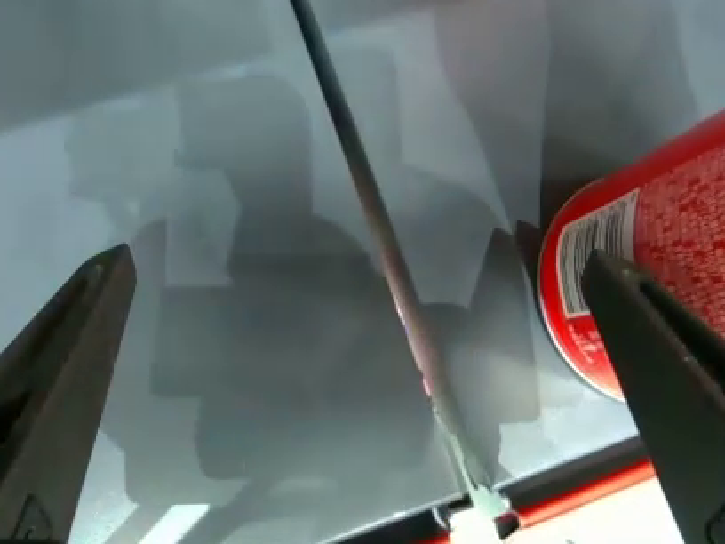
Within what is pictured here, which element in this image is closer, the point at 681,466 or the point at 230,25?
the point at 681,466

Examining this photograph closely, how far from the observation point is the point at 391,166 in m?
0.171

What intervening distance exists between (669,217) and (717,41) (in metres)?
0.109

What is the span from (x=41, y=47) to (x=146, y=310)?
8.4 centimetres

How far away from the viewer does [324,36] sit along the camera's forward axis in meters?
0.176

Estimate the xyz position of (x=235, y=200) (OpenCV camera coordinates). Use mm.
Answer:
(-36, -20, 163)

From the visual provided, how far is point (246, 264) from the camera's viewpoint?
0.160 metres

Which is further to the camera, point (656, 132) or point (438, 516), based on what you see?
point (656, 132)

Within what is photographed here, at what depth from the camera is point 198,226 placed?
0.526 ft

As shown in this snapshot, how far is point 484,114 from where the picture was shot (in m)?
0.178

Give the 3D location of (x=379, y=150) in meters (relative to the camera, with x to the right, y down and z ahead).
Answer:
(0.005, -0.035, 0.172)

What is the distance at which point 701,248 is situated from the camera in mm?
109

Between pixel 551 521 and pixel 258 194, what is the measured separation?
0.120m

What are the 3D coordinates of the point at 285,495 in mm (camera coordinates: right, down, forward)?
(-20, 59, 149)

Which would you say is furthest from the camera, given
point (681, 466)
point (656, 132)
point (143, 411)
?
point (656, 132)

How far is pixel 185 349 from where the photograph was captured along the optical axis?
0.153 metres

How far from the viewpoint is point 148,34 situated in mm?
170

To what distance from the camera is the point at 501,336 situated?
165 millimetres

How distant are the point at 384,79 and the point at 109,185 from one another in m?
0.086

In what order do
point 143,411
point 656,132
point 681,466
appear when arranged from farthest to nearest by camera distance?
point 656,132, point 143,411, point 681,466

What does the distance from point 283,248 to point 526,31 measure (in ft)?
0.331

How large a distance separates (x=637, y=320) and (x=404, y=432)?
0.070 meters

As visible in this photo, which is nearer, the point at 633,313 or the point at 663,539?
the point at 633,313
